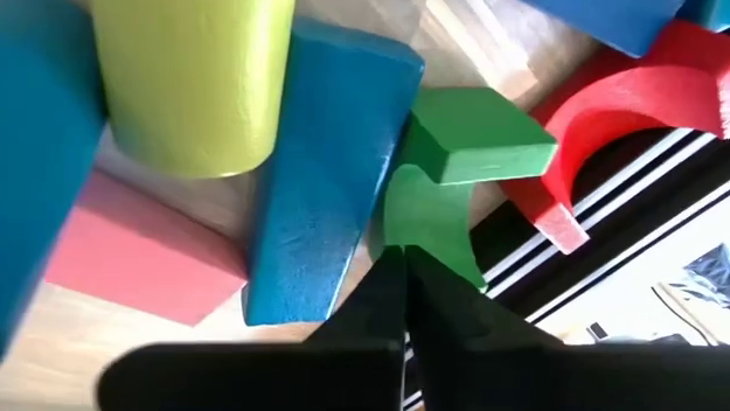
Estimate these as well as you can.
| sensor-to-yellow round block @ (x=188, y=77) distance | 2.1 in |
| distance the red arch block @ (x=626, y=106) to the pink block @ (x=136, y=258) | 5.3 in |
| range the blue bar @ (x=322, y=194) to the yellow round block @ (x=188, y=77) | 1.7 in |
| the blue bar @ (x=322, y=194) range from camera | 3.6 in |
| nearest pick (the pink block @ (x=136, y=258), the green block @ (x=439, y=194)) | the pink block |
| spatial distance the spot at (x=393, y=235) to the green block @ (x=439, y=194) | 0.7 in |
